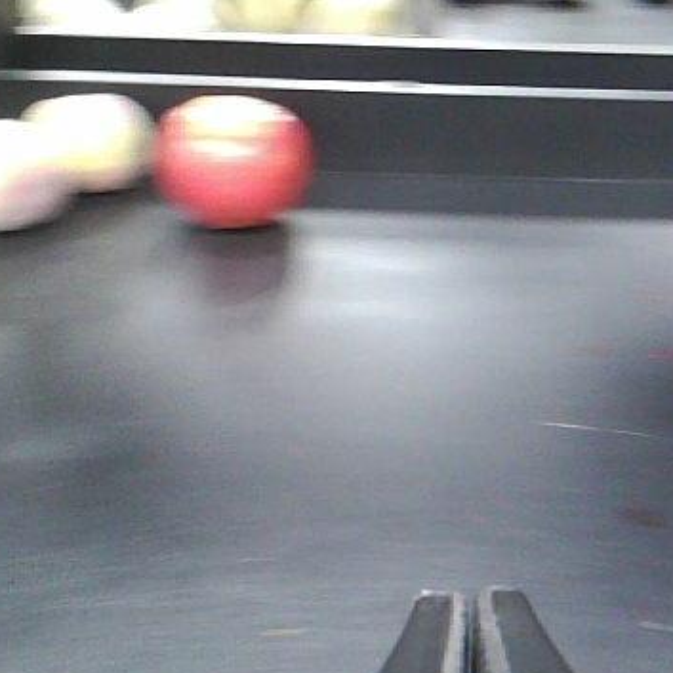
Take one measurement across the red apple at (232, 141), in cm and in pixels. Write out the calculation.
Physical size ~ 9.8 cm
Edges: (232, 96), (232, 227)
Size in the image = 227 - 96 = 131 px
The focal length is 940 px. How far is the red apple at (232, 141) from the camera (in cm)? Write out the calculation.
Distance from the camera = focal length * physical size / size in the image = 940 * 9.8 / 131 = 70.3 cm
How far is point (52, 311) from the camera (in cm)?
62.3
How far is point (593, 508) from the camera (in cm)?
48.3
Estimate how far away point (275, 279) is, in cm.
67.2
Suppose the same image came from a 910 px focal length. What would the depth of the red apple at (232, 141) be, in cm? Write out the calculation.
Distance from the camera = focal length * physical size / size in the image = 910 * 9.8 / 131 = 68.1 cm
